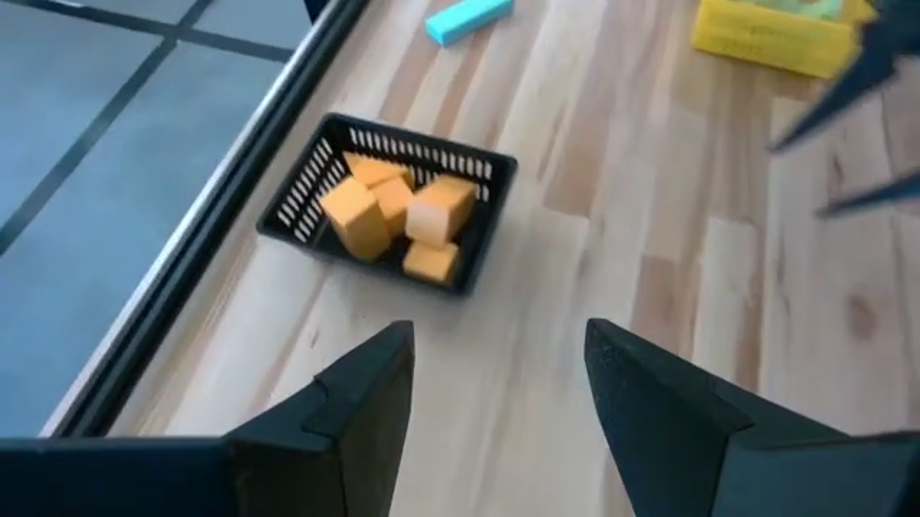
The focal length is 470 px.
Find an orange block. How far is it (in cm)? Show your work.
Pixel: (350, 206)
Edges: (336, 232), (378, 208)
Size in the image = sqrt((378 - 336)^2 + (232 - 208)^2) = 48 px
Real size ≈ 3.3 cm
Depth = focal length * real size / size in the image = 470 * 3.3 / 48 = 32.3 cm
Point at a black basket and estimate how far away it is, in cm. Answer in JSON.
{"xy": [295, 223], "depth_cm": 34.9}
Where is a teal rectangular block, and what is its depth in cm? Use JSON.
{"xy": [446, 29], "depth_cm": 45.6}
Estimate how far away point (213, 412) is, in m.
0.32
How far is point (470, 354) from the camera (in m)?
0.33
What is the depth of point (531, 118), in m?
0.42
